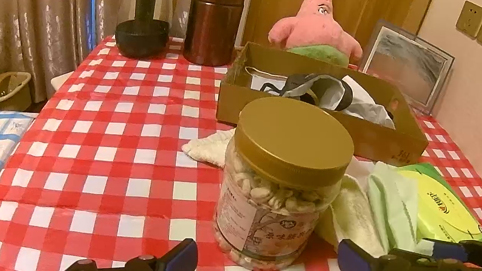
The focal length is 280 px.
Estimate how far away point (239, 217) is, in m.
0.227
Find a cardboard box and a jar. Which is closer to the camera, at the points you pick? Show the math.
Cardboard box: pixel (400, 146), depth ≈ 40.8 cm
Jar: pixel (289, 154), depth ≈ 18.6 cm
Compare the depths: 18.6 < 40.8
Closer to the camera: jar
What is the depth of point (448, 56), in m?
0.548
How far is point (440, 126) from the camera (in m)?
0.608
